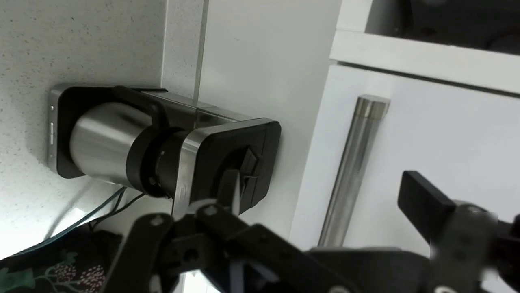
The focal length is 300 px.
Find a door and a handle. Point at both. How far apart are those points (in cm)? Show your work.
Door: pixel (438, 134), depth ≈ 18.3 cm
Handle: pixel (349, 175), depth ≈ 18.7 cm
Gap in the image plane ≈ 6.0 cm
Depth gap = 18.7 − 18.3 = 0.4 cm
Straight-line distance = √(gap in the image plane² + depth gap²) = √(6.0² + 0.4²) = 6.0 cm
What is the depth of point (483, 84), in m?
0.17
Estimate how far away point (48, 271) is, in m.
0.86
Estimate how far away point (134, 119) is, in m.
0.53
